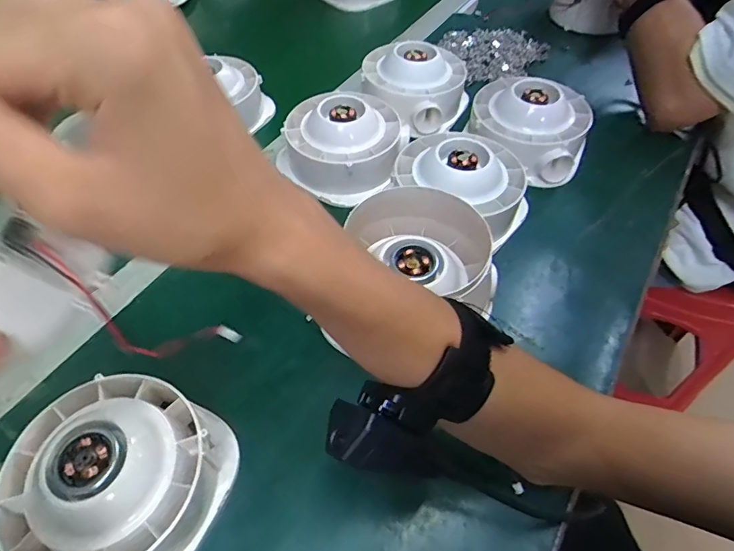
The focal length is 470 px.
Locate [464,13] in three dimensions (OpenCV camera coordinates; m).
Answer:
(0.157, -0.425, 0.767)

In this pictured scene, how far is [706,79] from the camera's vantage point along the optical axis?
1.622 ft

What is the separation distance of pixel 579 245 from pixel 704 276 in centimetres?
36.8

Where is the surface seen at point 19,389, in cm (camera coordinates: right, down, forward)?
(-29.1, 9.5, 37.6)

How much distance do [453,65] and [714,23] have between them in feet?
0.866

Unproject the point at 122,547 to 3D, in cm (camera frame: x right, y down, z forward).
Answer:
(-14.7, 16.4, 27.4)

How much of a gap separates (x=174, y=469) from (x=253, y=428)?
73mm

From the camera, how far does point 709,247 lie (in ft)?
2.290

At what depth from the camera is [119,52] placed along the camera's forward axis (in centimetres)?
12.2

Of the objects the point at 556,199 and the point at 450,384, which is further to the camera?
the point at 556,199

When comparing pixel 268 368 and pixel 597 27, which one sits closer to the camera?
pixel 268 368

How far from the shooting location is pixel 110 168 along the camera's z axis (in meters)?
0.132

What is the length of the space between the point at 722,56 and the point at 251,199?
548mm

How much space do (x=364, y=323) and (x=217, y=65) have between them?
0.498 metres

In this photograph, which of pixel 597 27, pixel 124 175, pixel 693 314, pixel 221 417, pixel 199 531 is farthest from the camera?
pixel 693 314

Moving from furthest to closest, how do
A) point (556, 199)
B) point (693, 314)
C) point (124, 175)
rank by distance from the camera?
point (693, 314) > point (556, 199) > point (124, 175)

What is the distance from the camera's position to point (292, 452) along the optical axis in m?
0.351

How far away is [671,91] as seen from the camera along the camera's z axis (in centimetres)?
52.4

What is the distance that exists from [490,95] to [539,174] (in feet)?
0.365

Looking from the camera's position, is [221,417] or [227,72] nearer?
[221,417]

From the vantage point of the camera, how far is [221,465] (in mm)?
339

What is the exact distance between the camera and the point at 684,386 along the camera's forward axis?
1.015 meters

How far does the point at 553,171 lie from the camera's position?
20.37 inches
